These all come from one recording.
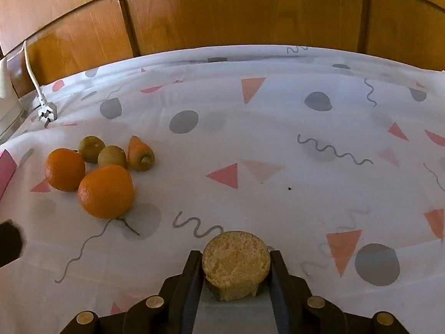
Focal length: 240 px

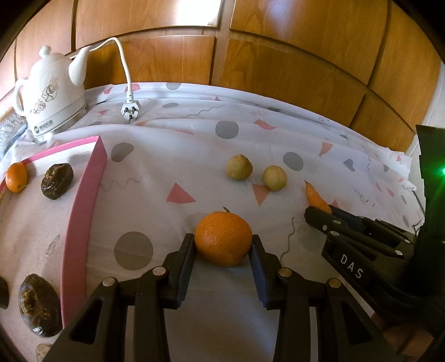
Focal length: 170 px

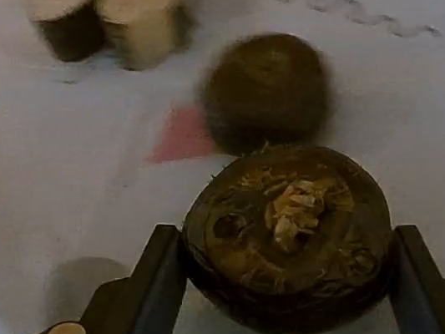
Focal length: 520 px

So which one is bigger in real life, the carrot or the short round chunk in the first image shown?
The short round chunk.

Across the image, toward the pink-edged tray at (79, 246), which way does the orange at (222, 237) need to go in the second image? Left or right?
Left.

